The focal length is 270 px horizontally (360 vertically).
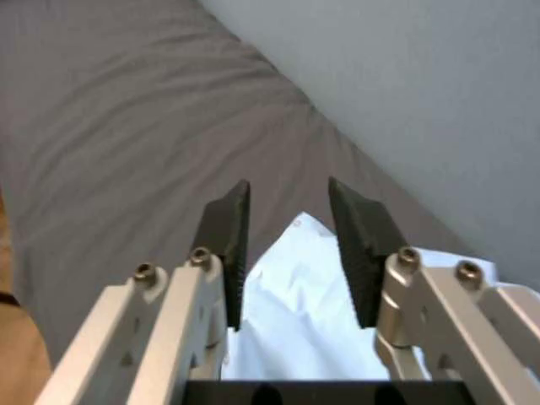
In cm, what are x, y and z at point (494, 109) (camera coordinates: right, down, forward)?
(34.3, -10.8, 40.5)

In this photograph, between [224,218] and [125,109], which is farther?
[125,109]

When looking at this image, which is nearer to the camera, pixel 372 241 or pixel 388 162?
pixel 372 241

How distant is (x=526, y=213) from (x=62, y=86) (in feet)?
2.774

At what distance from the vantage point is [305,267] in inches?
13.79

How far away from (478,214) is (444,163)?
8.6cm

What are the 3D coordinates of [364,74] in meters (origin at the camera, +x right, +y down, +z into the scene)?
(0.196, -0.196, 0.547)

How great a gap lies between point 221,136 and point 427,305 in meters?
0.453

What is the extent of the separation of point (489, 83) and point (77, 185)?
642mm

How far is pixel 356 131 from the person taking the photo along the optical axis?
0.600m

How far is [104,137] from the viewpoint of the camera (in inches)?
18.78

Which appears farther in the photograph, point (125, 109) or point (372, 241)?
point (125, 109)

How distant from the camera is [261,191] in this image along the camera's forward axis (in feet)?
1.500

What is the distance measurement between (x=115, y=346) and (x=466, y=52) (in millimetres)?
526

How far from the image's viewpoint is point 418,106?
488 millimetres

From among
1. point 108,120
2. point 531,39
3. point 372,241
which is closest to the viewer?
point 372,241

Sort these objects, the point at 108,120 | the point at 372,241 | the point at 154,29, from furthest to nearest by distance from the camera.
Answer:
the point at 154,29 > the point at 108,120 > the point at 372,241

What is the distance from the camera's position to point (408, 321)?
83 millimetres

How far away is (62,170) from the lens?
0.443m

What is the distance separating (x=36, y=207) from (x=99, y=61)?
298 mm

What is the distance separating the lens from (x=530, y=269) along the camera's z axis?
435 millimetres

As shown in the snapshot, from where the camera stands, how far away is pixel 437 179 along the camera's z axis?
501 millimetres

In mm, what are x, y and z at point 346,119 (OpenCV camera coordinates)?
(178, -143, 610)
